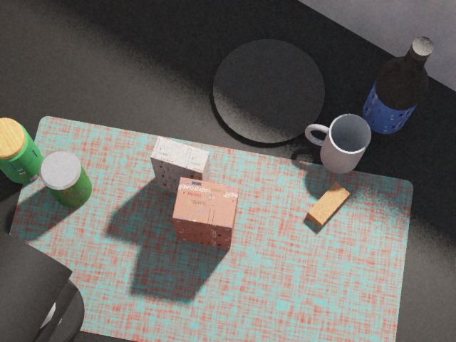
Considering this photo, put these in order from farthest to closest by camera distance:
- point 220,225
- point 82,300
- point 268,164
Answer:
point 268,164 > point 82,300 > point 220,225

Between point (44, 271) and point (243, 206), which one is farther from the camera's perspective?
point (243, 206)

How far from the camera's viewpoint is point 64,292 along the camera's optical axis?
116.2cm

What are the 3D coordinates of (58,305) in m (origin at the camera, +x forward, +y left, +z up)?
(1.158, 0.252, -0.200)

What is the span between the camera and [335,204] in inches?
51.61

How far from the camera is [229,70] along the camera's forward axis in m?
1.395

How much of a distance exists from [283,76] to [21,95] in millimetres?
470

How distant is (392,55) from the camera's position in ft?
4.664

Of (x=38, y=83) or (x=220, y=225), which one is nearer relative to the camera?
(x=220, y=225)

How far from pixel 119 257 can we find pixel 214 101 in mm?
319

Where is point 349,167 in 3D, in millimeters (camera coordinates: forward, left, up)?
(1325, -207, 5)

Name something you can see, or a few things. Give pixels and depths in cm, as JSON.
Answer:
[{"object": "bottle", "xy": [397, 91], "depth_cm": 118.3}]

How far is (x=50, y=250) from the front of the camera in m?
1.306

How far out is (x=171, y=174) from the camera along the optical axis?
4.055ft

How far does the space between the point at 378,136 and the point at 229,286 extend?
0.365m

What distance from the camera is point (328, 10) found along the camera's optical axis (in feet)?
4.659

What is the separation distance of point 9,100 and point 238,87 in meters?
0.408

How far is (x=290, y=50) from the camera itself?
140.7cm
